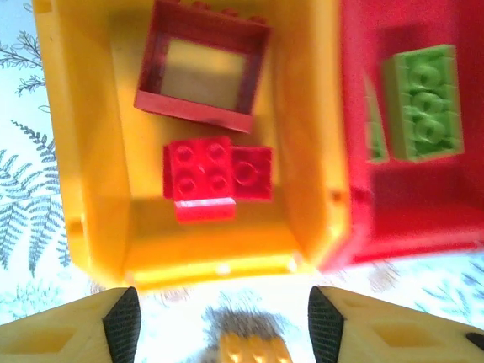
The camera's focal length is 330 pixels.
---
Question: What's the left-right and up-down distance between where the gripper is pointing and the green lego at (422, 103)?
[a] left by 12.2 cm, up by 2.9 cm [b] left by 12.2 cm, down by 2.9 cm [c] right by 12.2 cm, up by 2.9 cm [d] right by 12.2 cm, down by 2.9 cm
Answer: c

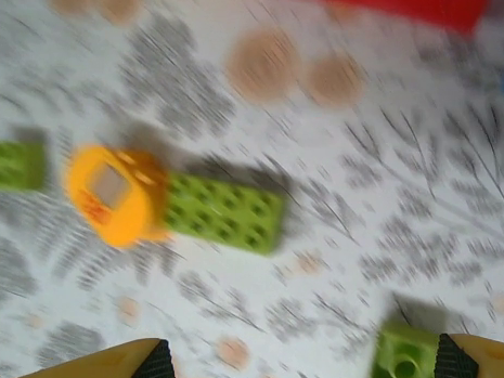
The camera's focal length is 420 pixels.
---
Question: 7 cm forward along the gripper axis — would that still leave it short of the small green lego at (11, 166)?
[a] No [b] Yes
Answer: b

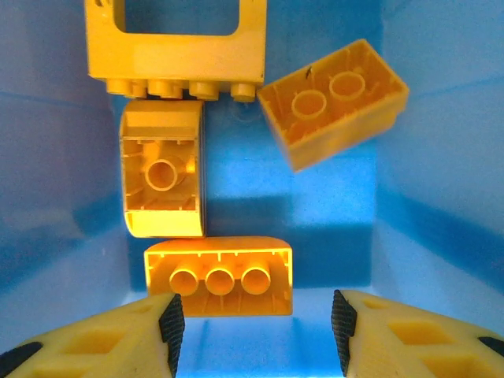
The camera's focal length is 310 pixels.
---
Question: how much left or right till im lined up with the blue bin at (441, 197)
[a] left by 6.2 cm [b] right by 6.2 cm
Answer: b

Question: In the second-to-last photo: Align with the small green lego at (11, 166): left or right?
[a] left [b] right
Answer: a

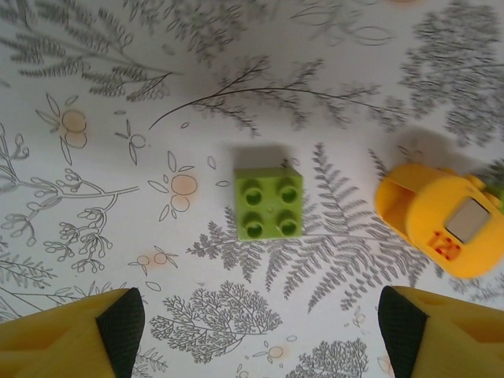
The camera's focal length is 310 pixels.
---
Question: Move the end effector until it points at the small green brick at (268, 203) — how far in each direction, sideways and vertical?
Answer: Right by 0.4 cm, up by 0.4 cm.

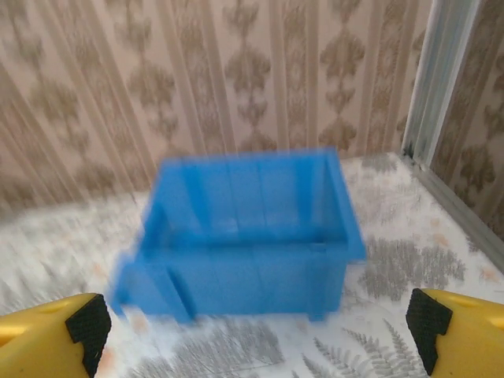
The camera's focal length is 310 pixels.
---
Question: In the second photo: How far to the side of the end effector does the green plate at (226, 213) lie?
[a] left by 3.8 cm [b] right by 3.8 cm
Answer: a

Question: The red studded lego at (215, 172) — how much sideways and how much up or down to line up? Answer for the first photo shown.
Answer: Left by 0.3 cm, up by 0.2 cm.

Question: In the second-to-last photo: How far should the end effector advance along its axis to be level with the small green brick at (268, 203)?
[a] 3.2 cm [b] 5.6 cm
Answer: b

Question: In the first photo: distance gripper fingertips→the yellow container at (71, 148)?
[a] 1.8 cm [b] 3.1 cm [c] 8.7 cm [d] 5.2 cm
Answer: c

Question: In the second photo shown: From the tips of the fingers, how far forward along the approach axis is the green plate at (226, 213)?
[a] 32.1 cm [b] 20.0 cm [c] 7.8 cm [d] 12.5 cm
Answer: d

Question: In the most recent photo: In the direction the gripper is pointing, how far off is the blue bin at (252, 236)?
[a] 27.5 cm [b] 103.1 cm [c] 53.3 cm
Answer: a

